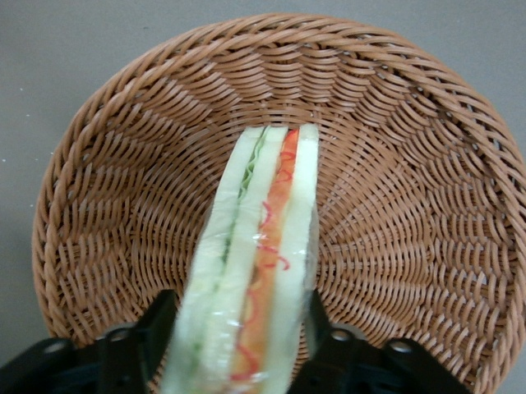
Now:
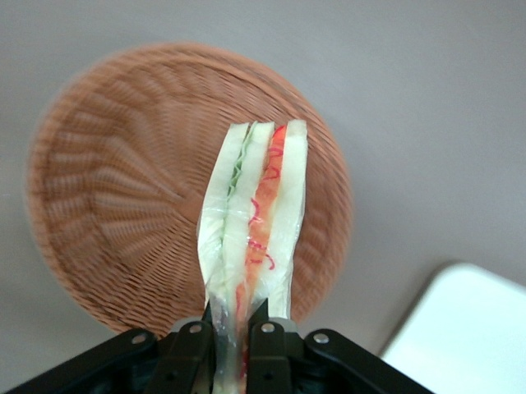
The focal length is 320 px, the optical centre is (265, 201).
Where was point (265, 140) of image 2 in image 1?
moved
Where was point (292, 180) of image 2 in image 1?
moved
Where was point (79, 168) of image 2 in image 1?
[132, 159]
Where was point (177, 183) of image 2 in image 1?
hidden
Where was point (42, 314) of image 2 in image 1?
out of view
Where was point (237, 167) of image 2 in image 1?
moved
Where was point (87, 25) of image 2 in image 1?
out of view
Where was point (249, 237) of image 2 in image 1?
moved
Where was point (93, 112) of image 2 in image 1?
[191, 86]
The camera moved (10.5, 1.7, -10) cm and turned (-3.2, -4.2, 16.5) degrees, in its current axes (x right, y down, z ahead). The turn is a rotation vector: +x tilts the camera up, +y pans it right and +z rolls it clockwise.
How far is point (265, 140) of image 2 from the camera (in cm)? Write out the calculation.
In image 1: it moved, so can't triangulate
Estimated depth ≈ 18.9 cm
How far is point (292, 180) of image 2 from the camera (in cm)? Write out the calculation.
In image 1: it moved, so can't triangulate
Estimated depth ≈ 17.1 cm
